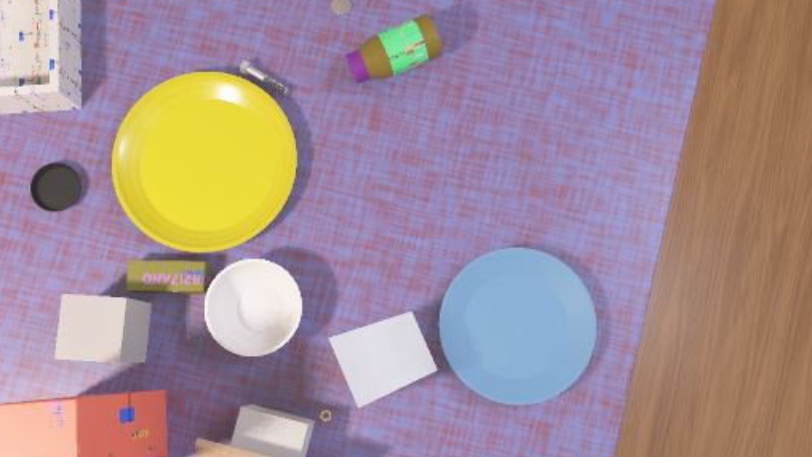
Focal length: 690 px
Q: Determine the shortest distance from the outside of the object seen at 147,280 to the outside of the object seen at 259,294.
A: 1.1 cm.
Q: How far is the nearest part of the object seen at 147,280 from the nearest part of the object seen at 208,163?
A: 0.9 cm.
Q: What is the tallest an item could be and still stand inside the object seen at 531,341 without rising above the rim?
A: 1.1 cm.
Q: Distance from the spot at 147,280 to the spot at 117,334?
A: 6.6 cm.
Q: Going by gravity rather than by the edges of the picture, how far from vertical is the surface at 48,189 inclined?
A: 90°.
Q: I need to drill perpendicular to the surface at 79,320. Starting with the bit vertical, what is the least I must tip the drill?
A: 0°.
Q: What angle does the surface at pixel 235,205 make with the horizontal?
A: 0°.
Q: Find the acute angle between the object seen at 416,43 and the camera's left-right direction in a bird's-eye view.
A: 24°.
